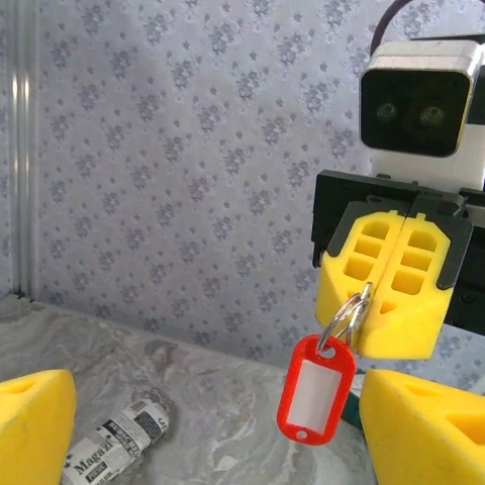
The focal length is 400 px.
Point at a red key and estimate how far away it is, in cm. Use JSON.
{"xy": [318, 384], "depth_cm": 13.6}
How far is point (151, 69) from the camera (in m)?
0.696
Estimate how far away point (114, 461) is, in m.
0.487
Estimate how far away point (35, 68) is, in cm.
73.6
